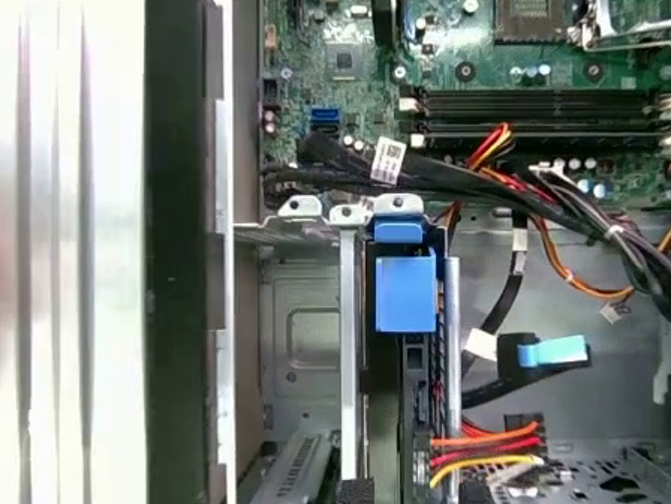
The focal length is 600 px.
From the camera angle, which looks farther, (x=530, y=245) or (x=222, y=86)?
(x=530, y=245)

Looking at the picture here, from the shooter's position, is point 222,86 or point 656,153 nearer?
point 222,86

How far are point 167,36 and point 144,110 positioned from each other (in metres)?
0.025

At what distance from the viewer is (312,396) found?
35.8 cm

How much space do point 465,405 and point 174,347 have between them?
0.126 m

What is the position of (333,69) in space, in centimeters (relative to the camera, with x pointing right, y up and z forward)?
(-0.1, 10.6, 35.1)

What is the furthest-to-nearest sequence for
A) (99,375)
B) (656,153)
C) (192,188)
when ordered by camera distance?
(99,375) → (656,153) → (192,188)

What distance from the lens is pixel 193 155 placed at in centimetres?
19.6

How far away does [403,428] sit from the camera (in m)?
0.207

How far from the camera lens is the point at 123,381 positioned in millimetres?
374

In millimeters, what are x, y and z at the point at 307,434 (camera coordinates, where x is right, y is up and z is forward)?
(-16, -108, 350)

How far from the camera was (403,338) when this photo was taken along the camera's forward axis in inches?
8.22

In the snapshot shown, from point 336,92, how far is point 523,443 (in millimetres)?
225

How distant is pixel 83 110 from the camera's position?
15.01 inches

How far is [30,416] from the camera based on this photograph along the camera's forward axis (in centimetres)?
37.9

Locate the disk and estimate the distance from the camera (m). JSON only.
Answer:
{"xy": [405, 291], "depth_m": 0.205}

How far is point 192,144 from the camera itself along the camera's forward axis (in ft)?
0.643

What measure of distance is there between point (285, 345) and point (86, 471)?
0.488 feet
